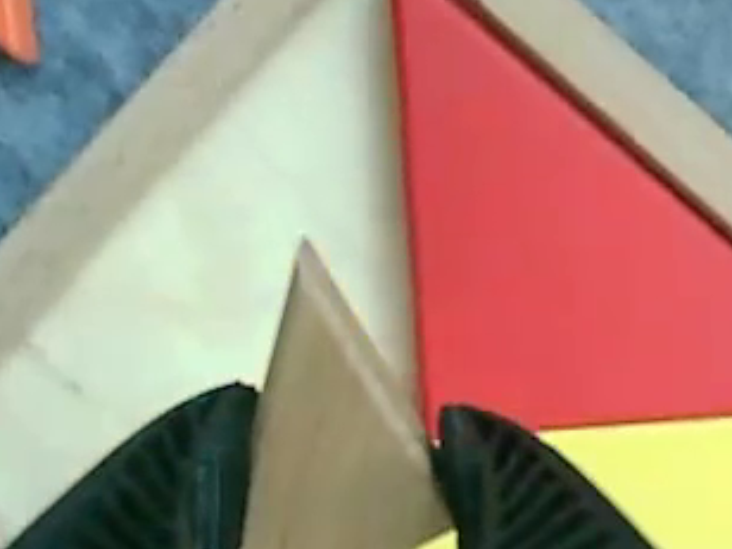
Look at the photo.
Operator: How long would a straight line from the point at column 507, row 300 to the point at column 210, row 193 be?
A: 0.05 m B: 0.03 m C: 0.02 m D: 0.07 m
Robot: A
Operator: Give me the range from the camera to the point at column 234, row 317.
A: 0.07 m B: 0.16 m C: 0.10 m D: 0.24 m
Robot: B
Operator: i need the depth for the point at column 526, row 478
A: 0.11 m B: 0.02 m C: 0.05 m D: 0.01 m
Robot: A
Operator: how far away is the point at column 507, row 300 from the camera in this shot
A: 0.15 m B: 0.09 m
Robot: A
